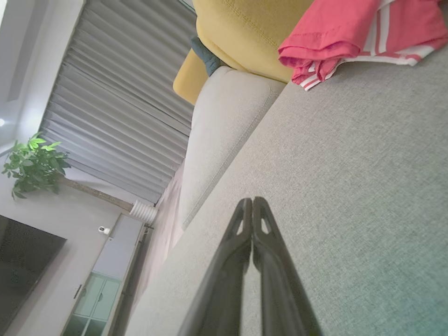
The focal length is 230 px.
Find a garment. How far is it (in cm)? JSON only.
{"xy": [361, 32], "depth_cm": 17.1}
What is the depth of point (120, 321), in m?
2.202
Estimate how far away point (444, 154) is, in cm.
13.2
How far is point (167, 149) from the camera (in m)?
3.960
